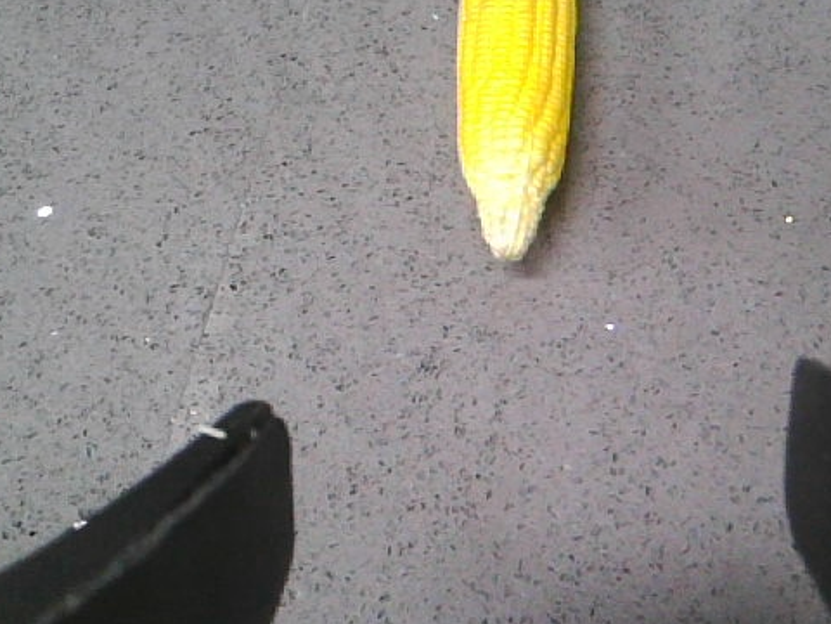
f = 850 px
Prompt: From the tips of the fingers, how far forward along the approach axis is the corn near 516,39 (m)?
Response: 0.243

